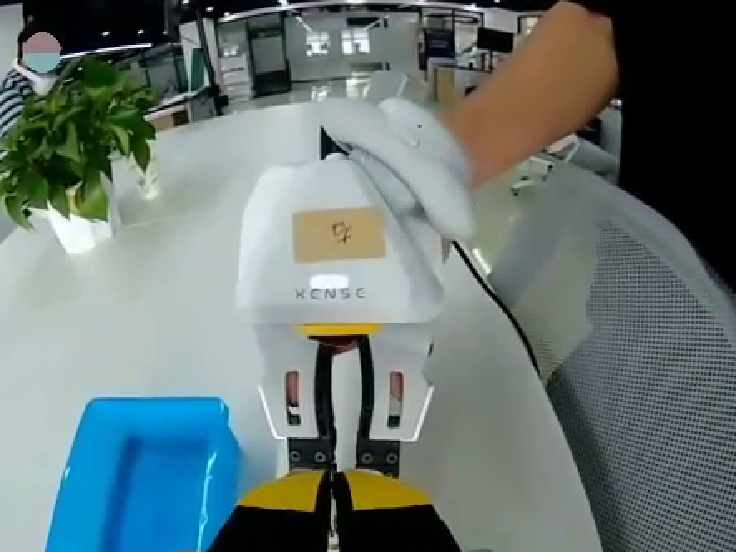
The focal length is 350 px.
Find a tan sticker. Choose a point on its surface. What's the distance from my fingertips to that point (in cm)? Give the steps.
Where the fingertips would meet: at (341, 476), depth: about 11.6 cm
Tan sticker: at (333, 235), depth: about 9.3 cm
Ahead = object depth - fingertip depth = 9.3 - 11.6 = -2.3 cm
Right of the fingertips: about -0.3 cm
Down from the fingertips: about -7.9 cm
Total distance = sqrt(ahead^2 + right^2 + down^2) = sqrt((-2.3)^2 + (-0.3)^2 + (-7.9)^2) = 8.2 cm
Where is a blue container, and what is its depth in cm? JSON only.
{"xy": [148, 492], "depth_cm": 21.3}
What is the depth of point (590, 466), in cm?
20.8
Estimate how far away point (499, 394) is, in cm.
25.8
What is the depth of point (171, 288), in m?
0.405
